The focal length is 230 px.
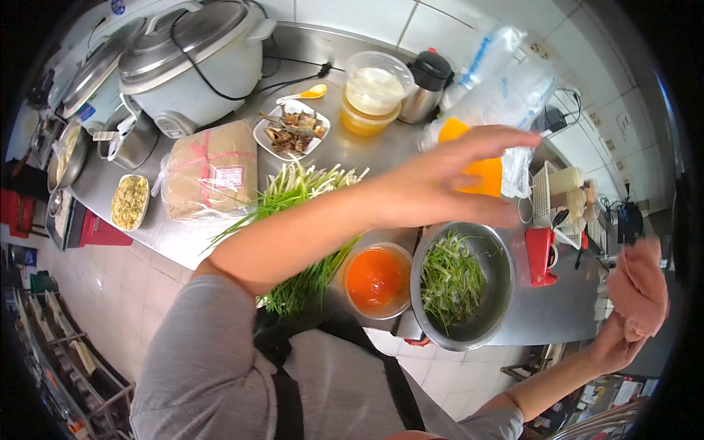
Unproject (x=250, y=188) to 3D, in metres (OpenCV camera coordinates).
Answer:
(-0.191, -0.082, 0.424)

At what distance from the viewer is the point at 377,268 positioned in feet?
1.584

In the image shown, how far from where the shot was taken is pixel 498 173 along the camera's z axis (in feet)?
1.151

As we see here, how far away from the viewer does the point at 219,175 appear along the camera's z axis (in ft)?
1.300

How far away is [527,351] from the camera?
4.691 ft

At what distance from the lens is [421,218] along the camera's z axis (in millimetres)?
150

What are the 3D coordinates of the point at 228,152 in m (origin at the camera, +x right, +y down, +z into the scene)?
(-0.244, -0.160, 0.410)

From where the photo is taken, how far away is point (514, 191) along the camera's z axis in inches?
19.82

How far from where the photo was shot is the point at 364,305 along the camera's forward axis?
1.588 ft

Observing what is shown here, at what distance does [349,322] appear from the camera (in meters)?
0.322

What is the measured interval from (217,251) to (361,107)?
1.301ft

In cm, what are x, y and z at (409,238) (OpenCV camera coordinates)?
(14.8, 2.2, 51.0)

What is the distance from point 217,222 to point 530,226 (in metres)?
0.963

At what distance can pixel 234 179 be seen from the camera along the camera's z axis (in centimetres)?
40.6

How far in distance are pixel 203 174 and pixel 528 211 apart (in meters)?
0.964

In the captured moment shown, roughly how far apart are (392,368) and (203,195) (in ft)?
1.512
